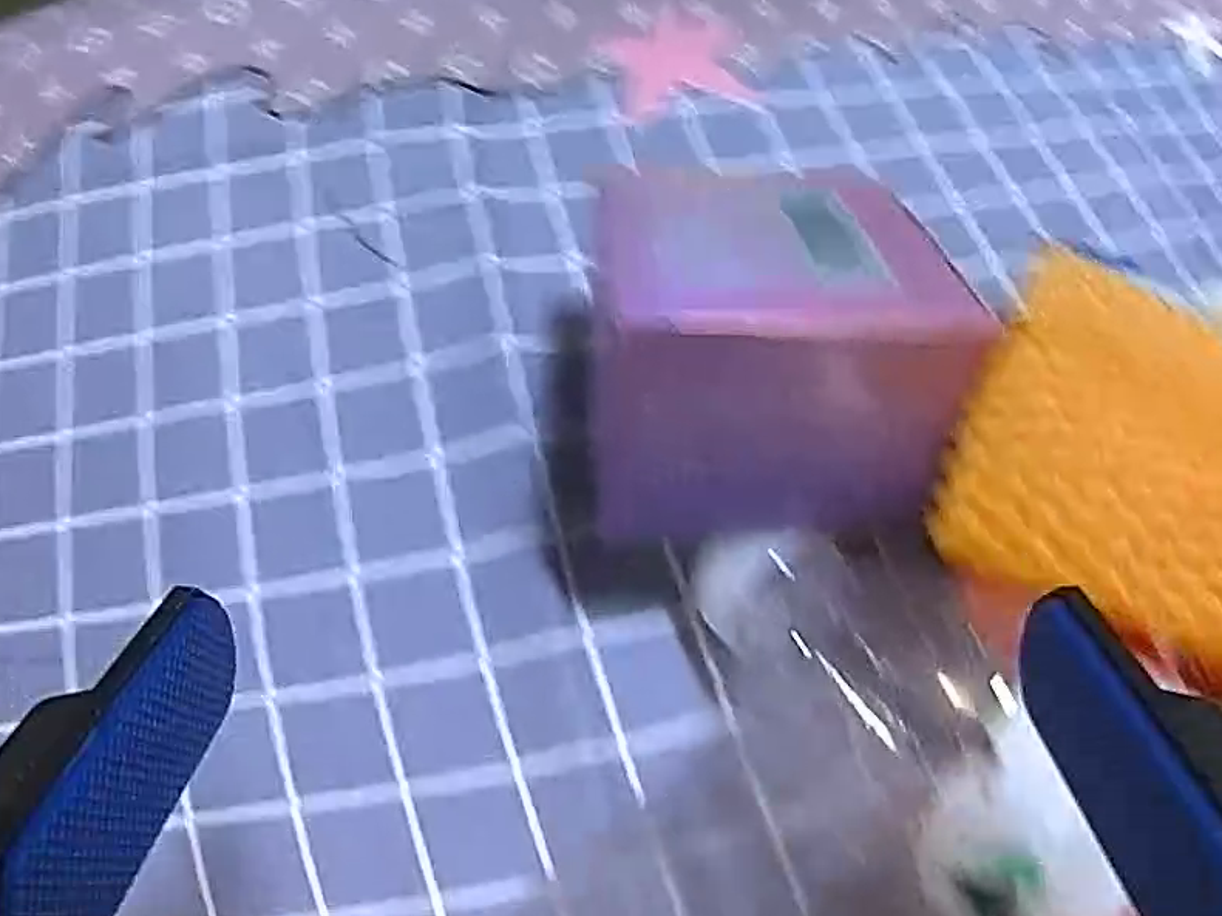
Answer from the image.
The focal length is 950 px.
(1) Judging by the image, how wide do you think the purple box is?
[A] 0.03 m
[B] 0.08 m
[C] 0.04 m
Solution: [B]
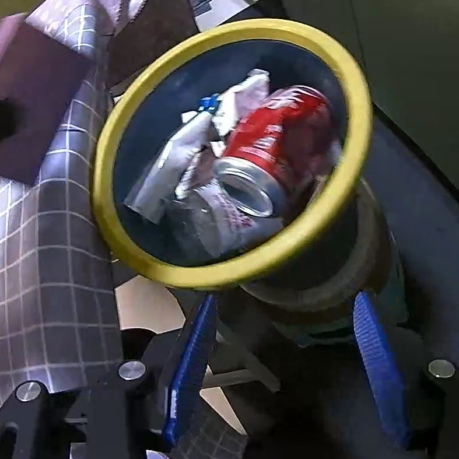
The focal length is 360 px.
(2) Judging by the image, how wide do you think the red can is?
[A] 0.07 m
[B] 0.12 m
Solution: [A]
